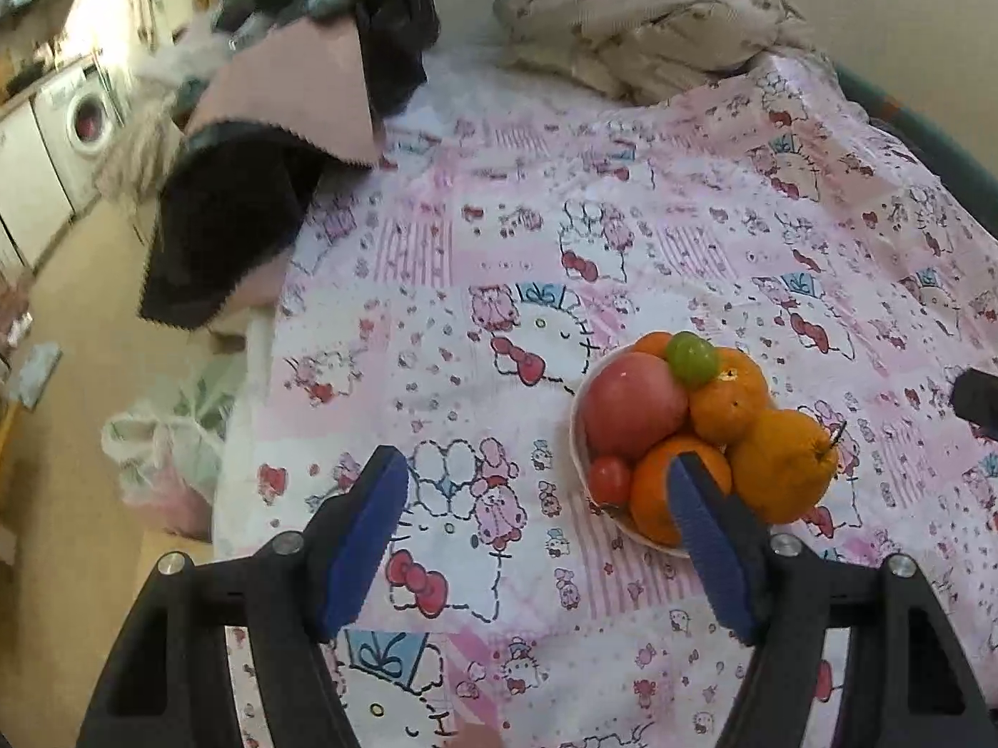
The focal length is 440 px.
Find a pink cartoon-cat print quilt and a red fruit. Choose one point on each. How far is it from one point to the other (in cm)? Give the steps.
Pink cartoon-cat print quilt: at (518, 237), depth ≈ 49.6 cm
Red fruit: at (633, 404), depth ≈ 28.7 cm
Gap in the image plane ≈ 18.3 cm
Depth gap = 49.6 - 28.7 = 20.9 cm
Distance = √(gap in the image plane² + depth gap²) = √(18.3² + 20.9²) = 27.8 cm
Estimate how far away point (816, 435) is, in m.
0.24
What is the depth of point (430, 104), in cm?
78.2
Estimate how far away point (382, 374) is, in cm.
35.2
